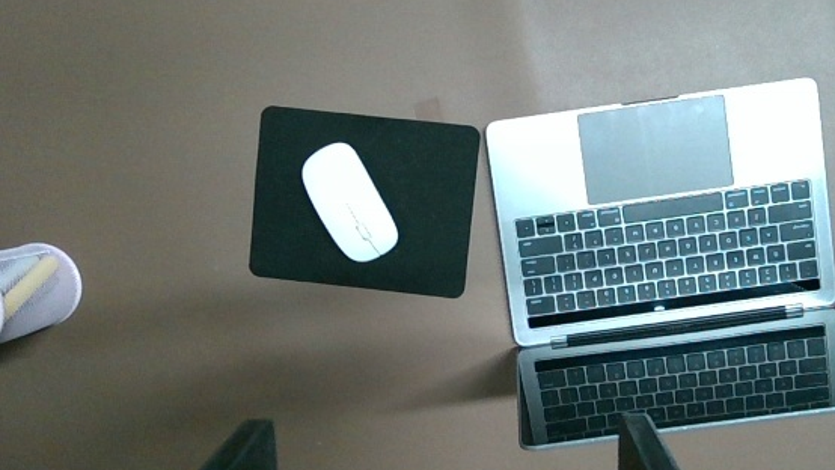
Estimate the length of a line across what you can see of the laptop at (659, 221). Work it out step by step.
Actual size ≈ 30.1 cm
Edges: (501, 243), (828, 199)
Size in the image = √((828 − 501)² + (243 − 199)²) = 330 px
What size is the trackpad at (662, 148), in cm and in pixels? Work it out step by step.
Actual size ≈ 13.3 cm
Edges: (583, 159), (728, 140)
Size in the image = √((728 − 583)² + (159 − 140)²) = 146 px
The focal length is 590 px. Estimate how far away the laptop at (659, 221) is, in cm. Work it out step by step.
Depth = focal length × actual size ÷ size in the image = 590 × 30.1 ÷ 330 = 53.8 cm
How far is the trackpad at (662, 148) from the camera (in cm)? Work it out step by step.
Depth = focal length × actual size ÷ size in the image = 590 × 13.3 ÷ 146 = 53.7 cm
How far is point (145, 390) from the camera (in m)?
0.56
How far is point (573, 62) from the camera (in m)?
0.53
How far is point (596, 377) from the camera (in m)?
0.46
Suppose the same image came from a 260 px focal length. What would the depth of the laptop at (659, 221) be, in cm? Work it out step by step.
Depth = focal length × actual size ÷ size in the image = 260 × 30.1 ÷ 330 = 23.7 cm
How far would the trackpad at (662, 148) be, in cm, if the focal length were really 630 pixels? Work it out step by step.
Depth = focal length × actual size ÷ size in the image = 630 × 13.3 ÷ 146 = 57.4 cm
